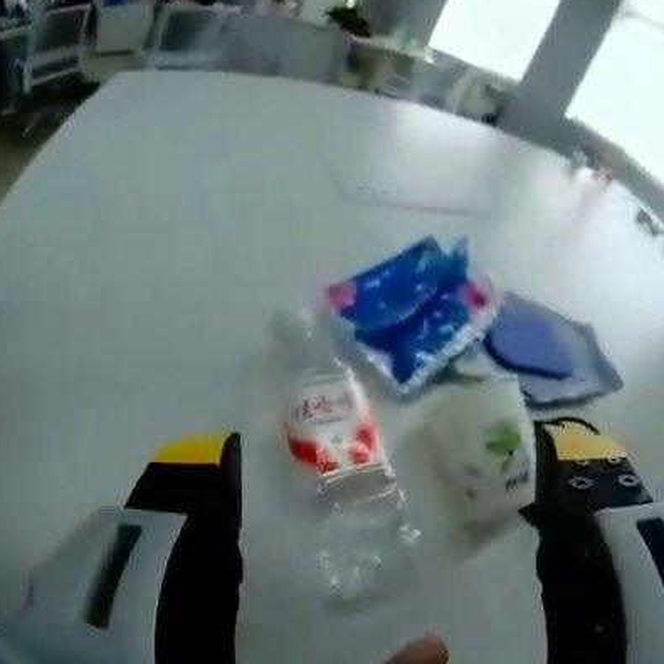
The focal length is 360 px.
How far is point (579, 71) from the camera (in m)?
2.17
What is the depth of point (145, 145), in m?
0.39
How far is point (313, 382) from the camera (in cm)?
18.4
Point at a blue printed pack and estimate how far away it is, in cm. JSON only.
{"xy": [411, 311], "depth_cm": 26.8}
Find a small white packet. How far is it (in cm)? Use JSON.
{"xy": [483, 446], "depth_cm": 18.4}
